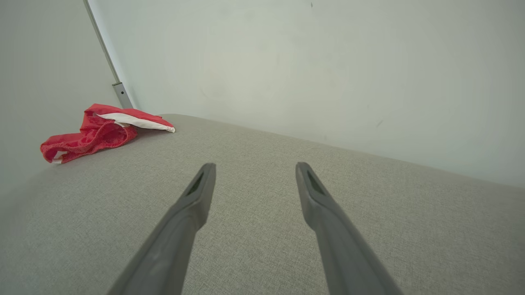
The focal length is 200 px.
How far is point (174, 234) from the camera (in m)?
0.068
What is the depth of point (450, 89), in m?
0.358
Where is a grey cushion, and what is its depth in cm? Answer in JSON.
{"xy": [409, 213], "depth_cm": 23.2}
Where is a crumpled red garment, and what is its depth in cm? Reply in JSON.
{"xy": [88, 135], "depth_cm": 42.2}
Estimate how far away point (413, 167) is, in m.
0.317
